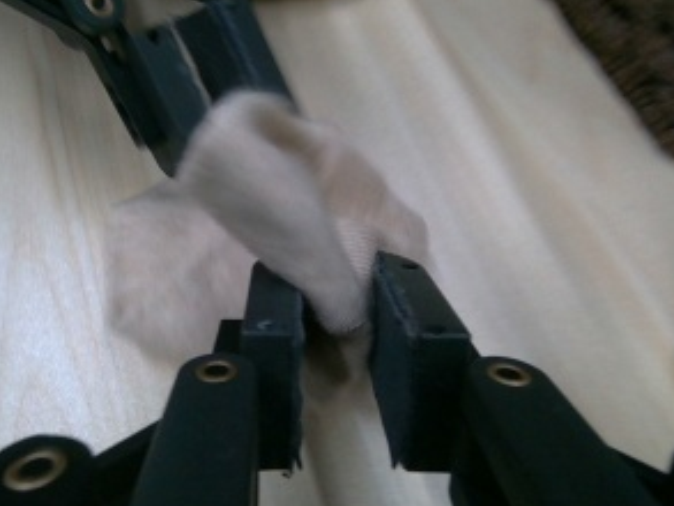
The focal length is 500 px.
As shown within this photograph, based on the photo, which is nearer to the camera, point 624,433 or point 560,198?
point 624,433

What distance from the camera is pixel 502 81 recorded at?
174 millimetres

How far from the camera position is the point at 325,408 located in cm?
11.5

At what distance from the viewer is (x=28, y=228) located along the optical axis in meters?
0.130

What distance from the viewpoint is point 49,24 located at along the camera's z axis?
95 mm

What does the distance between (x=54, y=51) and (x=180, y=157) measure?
0.285ft

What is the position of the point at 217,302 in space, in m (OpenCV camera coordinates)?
(-0.025, 0.010, 0.104)

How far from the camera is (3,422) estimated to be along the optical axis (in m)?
0.108

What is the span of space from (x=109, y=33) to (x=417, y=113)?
0.097m

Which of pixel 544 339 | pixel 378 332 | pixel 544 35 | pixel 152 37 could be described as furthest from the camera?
pixel 544 35

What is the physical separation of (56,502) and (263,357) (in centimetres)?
2.9

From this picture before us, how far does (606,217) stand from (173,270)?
124 millimetres

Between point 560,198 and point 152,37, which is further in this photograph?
point 560,198

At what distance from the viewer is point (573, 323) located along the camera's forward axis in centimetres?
13.8

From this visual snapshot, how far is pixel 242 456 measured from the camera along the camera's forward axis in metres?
0.050

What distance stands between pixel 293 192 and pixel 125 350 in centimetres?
6.3

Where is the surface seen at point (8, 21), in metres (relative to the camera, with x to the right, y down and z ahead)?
(-0.114, -0.081, 0.162)

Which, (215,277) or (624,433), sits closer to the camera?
(215,277)

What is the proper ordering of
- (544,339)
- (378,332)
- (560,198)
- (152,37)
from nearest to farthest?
(378,332)
(152,37)
(544,339)
(560,198)

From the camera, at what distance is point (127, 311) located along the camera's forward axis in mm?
114

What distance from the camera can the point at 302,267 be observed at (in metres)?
0.088

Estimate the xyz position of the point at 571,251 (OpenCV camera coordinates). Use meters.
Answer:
(0.065, 0.000, 0.148)

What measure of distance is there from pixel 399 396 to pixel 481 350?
6.3 cm
